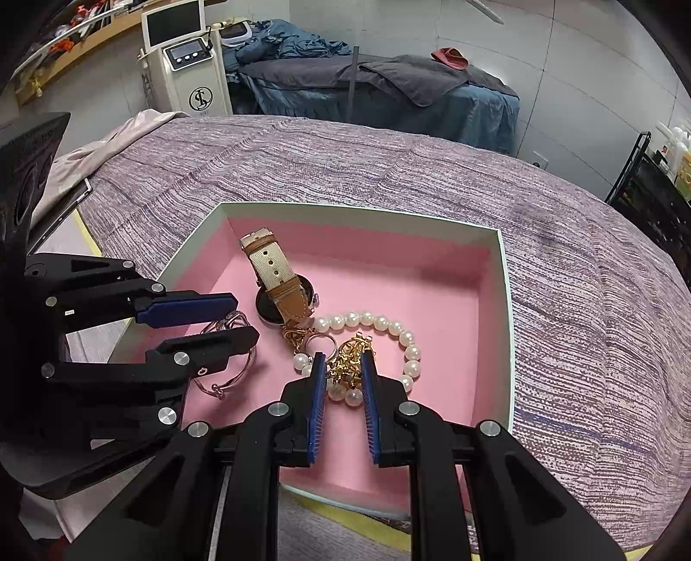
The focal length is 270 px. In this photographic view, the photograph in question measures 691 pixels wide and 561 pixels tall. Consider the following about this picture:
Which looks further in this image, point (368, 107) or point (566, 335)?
point (368, 107)

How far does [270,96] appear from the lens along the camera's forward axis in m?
1.082

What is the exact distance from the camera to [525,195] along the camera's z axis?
22.6 cm

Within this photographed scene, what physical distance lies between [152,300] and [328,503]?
119mm

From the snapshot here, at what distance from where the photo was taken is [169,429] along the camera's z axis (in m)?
0.066

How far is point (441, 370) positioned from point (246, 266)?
159mm

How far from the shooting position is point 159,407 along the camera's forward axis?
71mm

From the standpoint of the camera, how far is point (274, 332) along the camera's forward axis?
0.536ft

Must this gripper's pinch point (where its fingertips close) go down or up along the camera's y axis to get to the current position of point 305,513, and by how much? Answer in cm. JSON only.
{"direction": "down", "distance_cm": 7.5}

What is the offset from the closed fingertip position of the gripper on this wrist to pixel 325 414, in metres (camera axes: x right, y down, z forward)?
(-0.012, 0.029, 0.001)

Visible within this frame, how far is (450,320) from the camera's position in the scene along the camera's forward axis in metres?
0.156

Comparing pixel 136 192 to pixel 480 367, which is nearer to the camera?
pixel 480 367

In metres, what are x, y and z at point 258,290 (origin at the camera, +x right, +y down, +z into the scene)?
(-0.063, -0.001, 0.185)

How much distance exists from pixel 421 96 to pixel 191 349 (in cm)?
78.0

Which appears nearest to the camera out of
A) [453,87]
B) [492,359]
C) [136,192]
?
[492,359]

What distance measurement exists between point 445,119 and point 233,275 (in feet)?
2.425

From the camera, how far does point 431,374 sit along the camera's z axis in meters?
0.137

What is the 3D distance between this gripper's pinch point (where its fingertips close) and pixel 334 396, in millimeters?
21

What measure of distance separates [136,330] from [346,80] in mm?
900

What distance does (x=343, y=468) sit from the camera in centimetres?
11.2

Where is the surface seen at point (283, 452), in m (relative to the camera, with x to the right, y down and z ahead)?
(-0.018, 0.046, 0.064)

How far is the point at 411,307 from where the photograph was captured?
16.6cm

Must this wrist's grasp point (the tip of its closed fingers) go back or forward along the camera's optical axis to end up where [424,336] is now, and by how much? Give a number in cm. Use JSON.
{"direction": "forward", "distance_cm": 2.3}

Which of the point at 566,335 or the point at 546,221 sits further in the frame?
the point at 546,221

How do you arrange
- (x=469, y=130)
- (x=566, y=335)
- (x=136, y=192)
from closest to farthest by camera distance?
(x=566, y=335) < (x=136, y=192) < (x=469, y=130)

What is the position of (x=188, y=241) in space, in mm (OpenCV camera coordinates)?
(-107, -34, 157)
